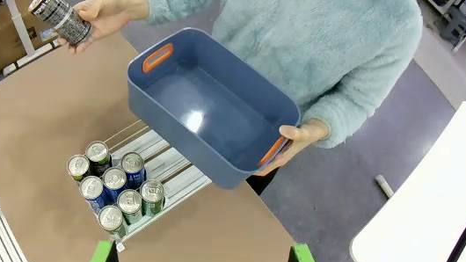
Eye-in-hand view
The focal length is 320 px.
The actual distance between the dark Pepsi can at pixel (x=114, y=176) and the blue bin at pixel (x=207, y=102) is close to 25.1 cm.
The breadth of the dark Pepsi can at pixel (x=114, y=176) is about 4.7 cm.
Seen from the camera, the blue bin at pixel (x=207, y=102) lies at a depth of 66.4 cm.
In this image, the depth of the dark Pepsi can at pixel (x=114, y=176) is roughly 66.1 cm.
